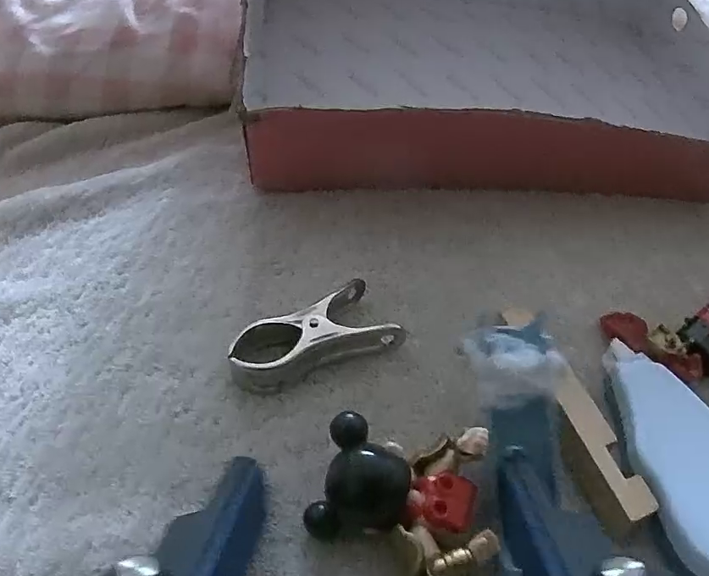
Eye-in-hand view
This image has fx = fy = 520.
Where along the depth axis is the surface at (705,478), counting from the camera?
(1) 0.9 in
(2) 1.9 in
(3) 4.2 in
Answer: 3
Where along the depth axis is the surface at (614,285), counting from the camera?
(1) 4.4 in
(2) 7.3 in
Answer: 2
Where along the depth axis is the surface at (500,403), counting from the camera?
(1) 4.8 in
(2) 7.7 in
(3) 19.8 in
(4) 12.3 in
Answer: 1
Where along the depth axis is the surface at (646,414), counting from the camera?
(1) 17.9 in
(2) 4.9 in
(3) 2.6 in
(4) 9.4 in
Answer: 2
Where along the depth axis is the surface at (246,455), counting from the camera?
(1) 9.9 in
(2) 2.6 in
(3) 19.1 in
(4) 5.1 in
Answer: 4
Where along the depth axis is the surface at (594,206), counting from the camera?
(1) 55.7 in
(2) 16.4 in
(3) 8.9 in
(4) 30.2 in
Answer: 3
